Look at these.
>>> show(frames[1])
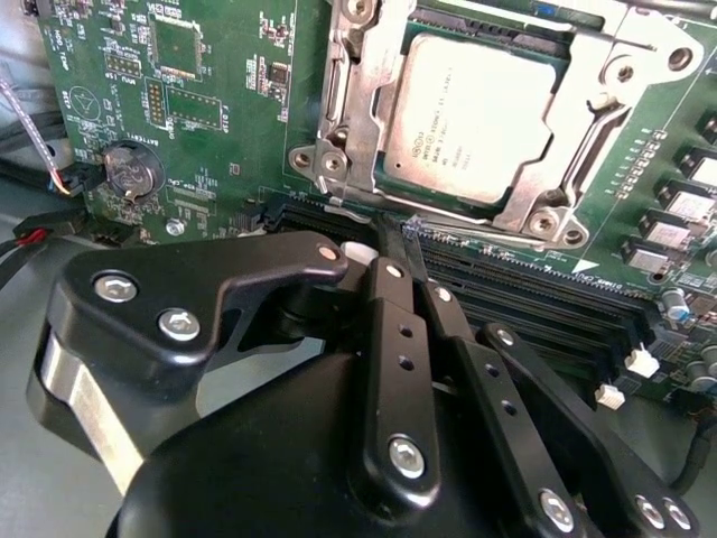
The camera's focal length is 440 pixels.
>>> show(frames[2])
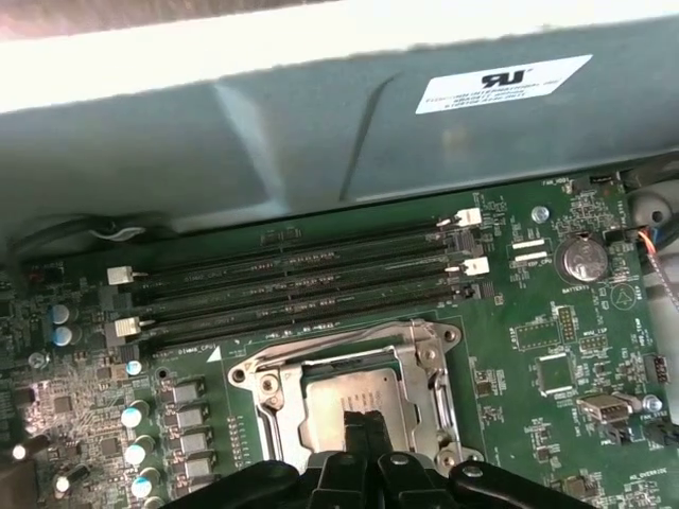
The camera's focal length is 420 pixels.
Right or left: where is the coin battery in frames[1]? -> Left
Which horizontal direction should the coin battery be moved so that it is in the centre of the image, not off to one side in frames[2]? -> Left
